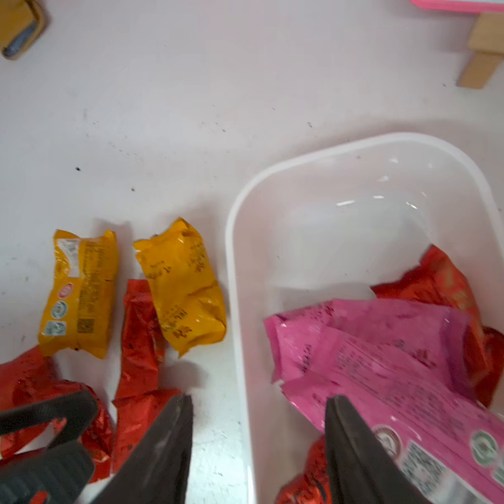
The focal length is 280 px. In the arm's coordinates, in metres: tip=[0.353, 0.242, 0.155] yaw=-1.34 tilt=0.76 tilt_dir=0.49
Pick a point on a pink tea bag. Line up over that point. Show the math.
Pink tea bag: pixel (458, 452)
Spot straight below the gripper: (299, 377)
Gap right in the image ~ 0.080 m
Gap up in the image ~ -0.028 m
Image right, in the arm's axes = (cos(yaw), sin(yaw)) = (cos(-1.34), sin(-1.34)) = (0.229, -0.973)
Image up, in the arm's axes = (-sin(yaw), cos(yaw)) = (0.973, 0.229)
Move = gap right * image right + gap up * image up = 0.080 * (0.229, -0.973) + (-0.028) * (0.973, 0.229) = (-0.009, -0.084) m
Goal = tip + move = (0.353, 0.242) + (-0.009, -0.084) = (0.344, 0.158) m
Length of the move = sqrt((-0.009)**2 + (-0.084)**2) = 0.084 m
Lined up before moving (within 0.02 m)? 0.084 >= 0.02, so no
